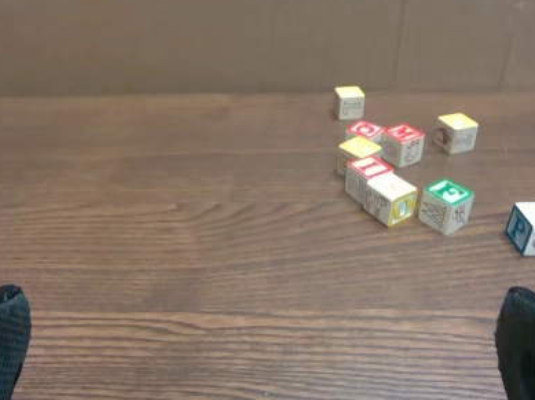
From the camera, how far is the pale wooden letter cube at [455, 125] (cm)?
45.6 cm from the camera.

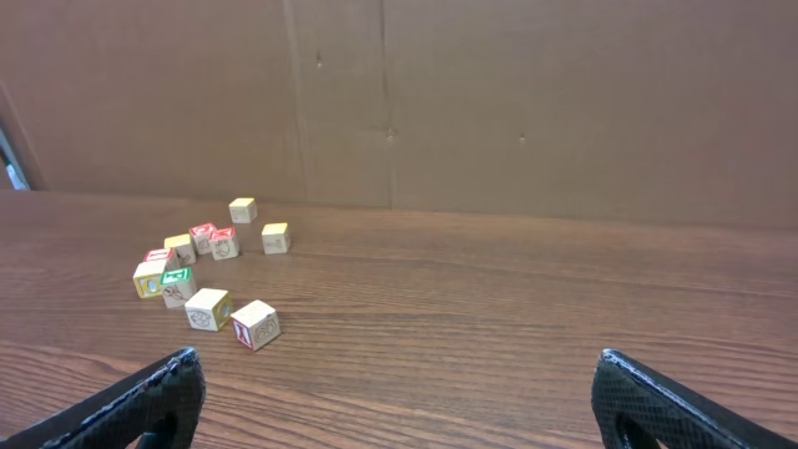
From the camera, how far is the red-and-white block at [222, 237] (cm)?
51.8 cm from the camera.

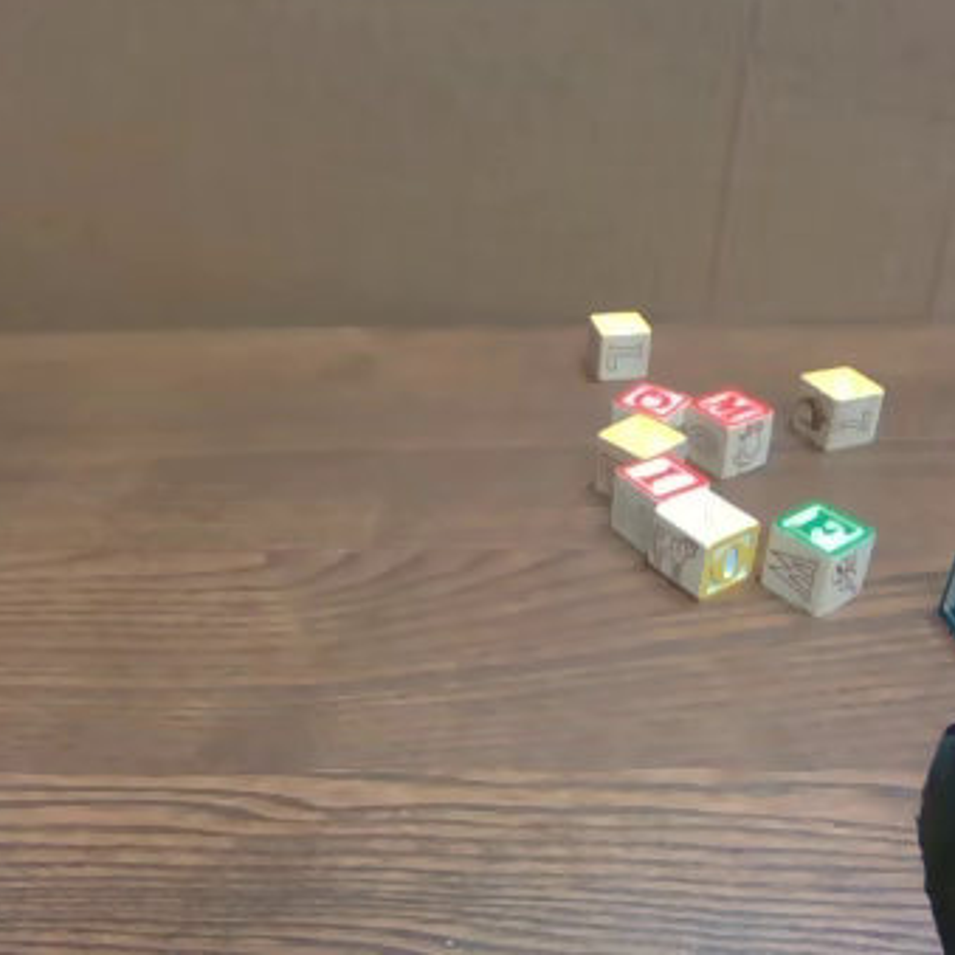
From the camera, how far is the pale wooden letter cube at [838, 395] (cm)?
45.4 cm from the camera.

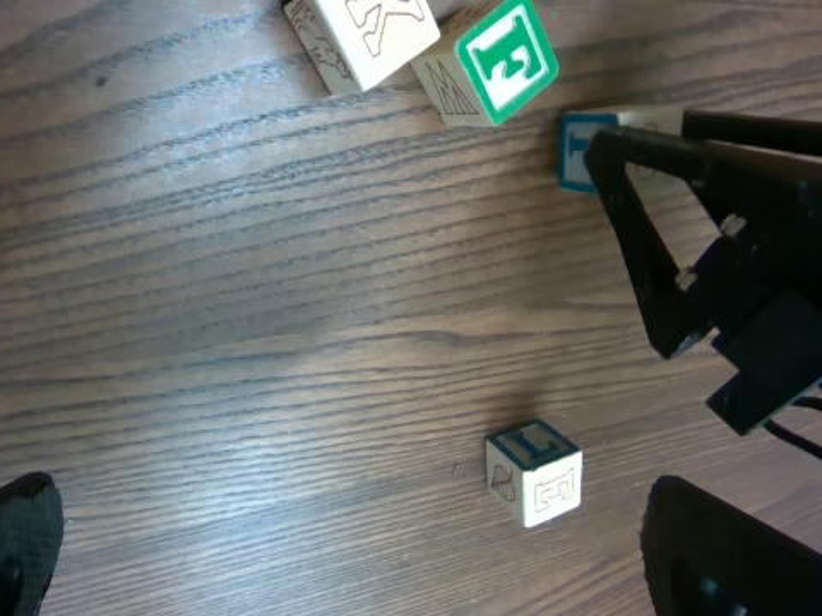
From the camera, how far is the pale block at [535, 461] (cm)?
23.4 cm from the camera.

